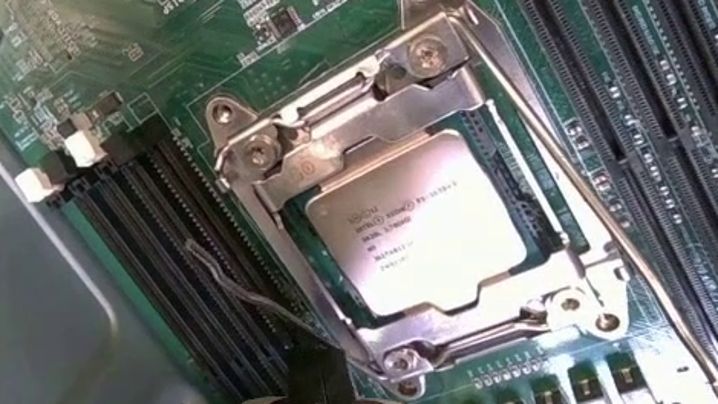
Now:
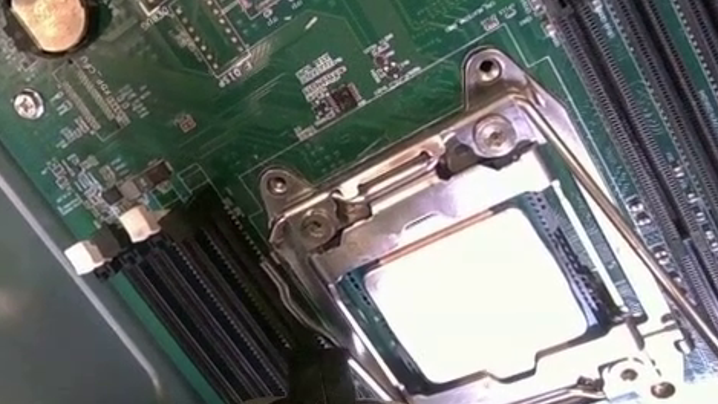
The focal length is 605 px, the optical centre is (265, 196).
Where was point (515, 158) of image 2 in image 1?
[448, 77]
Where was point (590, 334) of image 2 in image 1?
[530, 262]
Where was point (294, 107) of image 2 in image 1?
[236, 33]
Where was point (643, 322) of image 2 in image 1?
[586, 251]
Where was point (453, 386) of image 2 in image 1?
[398, 318]
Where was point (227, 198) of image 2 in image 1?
[175, 128]
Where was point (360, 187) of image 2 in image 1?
[299, 110]
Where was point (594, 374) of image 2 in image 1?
[537, 305]
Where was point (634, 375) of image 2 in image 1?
[576, 305]
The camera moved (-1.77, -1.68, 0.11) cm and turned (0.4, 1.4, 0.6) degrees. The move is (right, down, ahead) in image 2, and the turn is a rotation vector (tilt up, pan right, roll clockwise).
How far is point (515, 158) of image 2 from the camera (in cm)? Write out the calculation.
Match in image 1: (448, 77)
Lens distortion: small
Corrected for the turn = (448, 77) rotated by (-0.4, -1.4, -0.6) degrees = (431, 80)
Shift in x = 431 - 515 = -84 px
Pixels from centre = 431 - 265 = 166 px
Depth = (focal length * move right - pixels from centre * move ahead) / shift = (605 * (-1.77) - 166 * 0.11) / (-84) = (-1070.85 - 18.26) / (-84) = -1089.11 / (-84) = 13.0 cm
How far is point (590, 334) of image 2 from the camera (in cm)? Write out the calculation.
Match in image 1: (530, 262)
Lens distortion: small
Corrected for the turn = (530, 262) rotated by (-0.4, -1.4, -0.6) degrees = (513, 263)
Shift in x = 513 - 590 = -77 px
Pixels from centre = 513 - 265 = 248 px
Depth = (focal length * move right - pixels from centre * move ahead) / shift = (605 * (-1.77) - 248 * 0.11) / (-77) = (-1070.85 - 27.28) / (-77) = -1098.13 / (-77) = 14.3 cm
